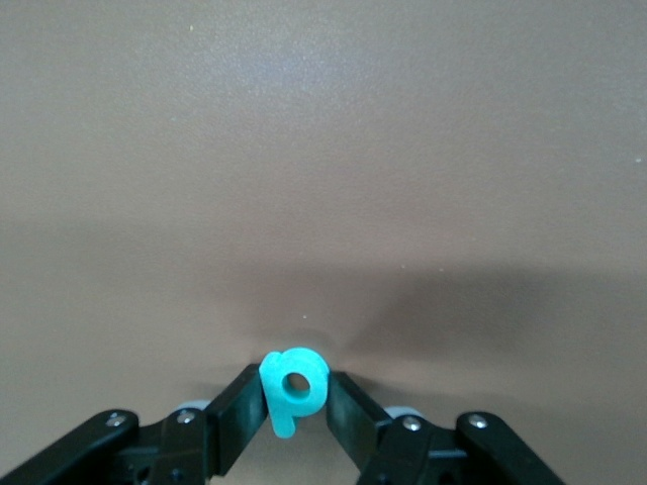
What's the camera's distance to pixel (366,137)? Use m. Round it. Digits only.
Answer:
0.13
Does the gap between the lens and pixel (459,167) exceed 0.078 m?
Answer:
yes
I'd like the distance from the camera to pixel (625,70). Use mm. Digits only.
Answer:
122
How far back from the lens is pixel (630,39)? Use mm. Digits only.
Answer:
121
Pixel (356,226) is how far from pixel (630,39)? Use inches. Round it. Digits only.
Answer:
4
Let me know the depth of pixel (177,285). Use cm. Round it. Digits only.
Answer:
15
